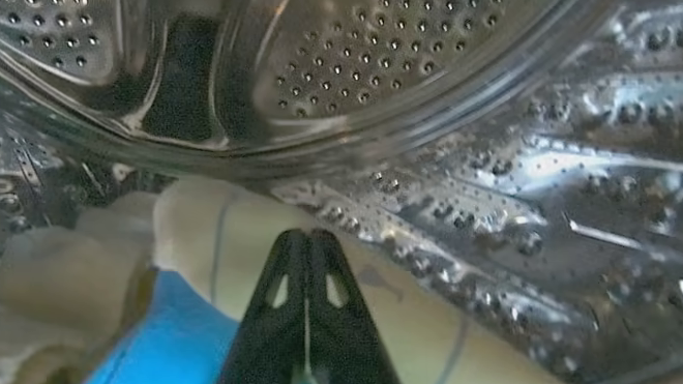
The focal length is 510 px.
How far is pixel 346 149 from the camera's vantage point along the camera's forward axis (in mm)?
360

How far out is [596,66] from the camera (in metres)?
0.28

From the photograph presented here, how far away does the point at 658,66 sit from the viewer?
0.25m

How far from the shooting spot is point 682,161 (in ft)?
0.77

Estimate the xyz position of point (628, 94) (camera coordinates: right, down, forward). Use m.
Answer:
(0.147, -0.050, 0.265)

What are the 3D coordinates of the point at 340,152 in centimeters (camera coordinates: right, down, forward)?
(-0.1, -2.8, 36.0)

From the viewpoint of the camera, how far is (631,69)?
0.869ft

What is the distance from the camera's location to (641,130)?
10.10 inches

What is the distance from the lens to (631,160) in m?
0.26

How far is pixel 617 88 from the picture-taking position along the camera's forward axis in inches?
10.62

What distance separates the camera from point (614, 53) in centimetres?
27.4
